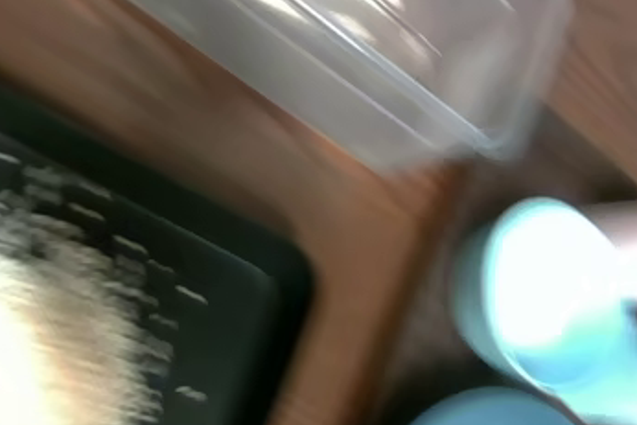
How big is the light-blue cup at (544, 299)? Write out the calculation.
Real span ≈ 12.2 cm
Opposite edges: (489, 226), (601, 375)
Span in the image = √((601 - 489)² + (375 - 226)²) = 186 px
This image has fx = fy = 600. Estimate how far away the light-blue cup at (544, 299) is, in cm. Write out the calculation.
Depth = focal length · real span / span in the image = 600 · 12.2 / 186 = 39.4 cm
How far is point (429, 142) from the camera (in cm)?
32.0
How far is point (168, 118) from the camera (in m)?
0.335
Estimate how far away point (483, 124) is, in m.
0.322
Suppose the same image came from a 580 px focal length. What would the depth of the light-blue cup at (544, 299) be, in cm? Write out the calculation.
Depth = focal length · real span / span in the image = 580 · 12.2 / 186 = 38.0 cm
